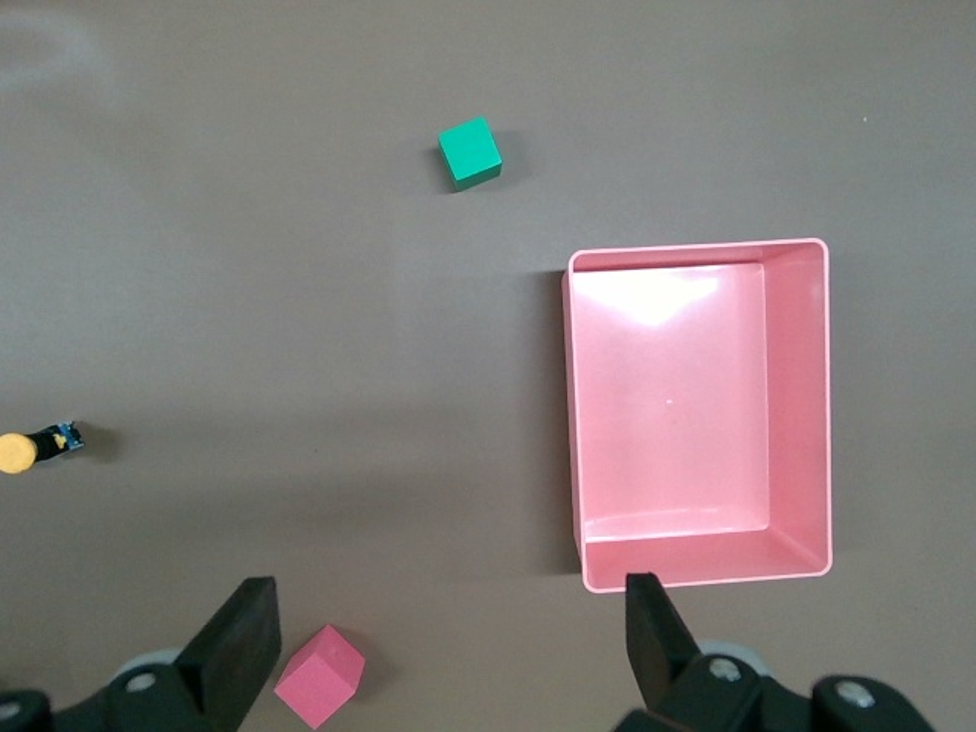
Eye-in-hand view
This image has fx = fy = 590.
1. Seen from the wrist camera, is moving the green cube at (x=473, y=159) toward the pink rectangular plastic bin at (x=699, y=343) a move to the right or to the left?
right
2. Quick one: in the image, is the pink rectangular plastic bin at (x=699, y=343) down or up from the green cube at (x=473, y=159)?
down
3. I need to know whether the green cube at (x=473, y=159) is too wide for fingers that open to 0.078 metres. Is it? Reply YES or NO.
NO
